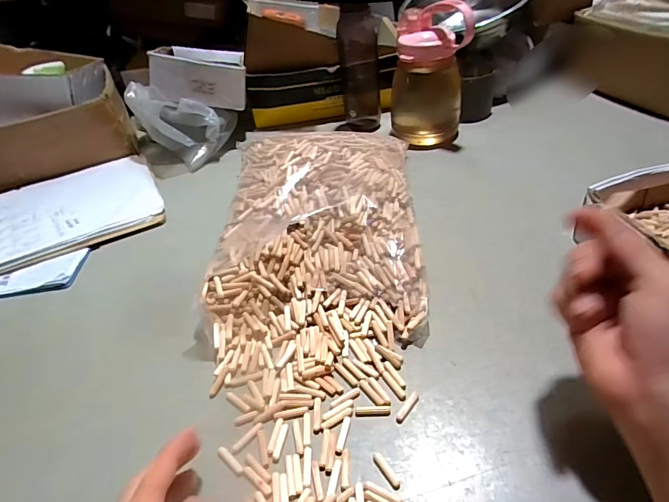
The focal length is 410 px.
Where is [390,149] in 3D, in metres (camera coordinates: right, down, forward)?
(0.079, -0.142, 0.578)

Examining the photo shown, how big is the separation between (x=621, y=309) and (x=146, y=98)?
73.8 centimetres

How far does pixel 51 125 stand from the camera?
703mm

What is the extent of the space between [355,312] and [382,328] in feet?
0.108

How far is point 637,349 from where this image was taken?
0.825 feet

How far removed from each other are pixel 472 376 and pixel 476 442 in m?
0.060

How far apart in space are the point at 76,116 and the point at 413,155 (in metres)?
0.562

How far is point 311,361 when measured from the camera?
1.284 feet

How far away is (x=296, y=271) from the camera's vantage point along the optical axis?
45.4 centimetres

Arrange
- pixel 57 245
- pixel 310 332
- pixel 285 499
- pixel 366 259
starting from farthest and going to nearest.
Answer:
pixel 57 245
pixel 366 259
pixel 310 332
pixel 285 499

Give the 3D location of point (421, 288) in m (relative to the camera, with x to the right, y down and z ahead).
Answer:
(0.092, 0.039, 0.432)

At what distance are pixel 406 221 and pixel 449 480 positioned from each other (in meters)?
0.261

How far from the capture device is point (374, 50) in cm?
70.4

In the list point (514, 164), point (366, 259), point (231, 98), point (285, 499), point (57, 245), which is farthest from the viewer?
point (231, 98)

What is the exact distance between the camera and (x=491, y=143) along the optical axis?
27.06 inches

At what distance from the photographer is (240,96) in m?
0.730

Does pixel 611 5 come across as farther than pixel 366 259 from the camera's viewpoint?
Yes

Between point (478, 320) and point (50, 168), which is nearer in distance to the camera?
point (478, 320)

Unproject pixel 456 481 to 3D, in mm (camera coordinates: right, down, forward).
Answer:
(91, 172, 305)

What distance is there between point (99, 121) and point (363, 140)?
0.469 meters

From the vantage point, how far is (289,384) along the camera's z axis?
37.9 centimetres

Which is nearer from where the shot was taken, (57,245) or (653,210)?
(653,210)

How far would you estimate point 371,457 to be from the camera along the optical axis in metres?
0.322
